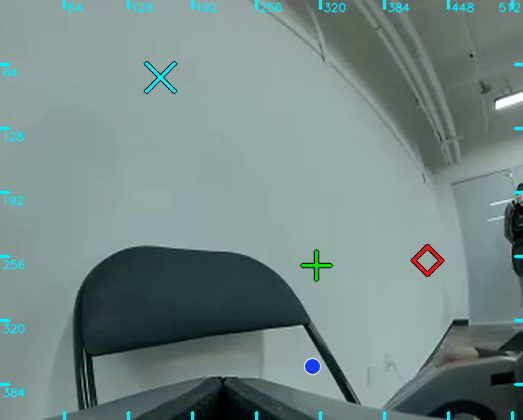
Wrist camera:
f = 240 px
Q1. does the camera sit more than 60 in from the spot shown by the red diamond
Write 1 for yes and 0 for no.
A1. 1

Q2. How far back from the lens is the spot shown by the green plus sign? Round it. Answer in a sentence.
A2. That's 31 in.

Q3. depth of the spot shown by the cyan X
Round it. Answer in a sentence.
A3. That's 22 in.

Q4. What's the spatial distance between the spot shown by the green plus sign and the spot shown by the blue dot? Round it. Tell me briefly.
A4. Straight line: 13 in.

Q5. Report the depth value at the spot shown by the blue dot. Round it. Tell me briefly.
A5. Approximately 25 in.

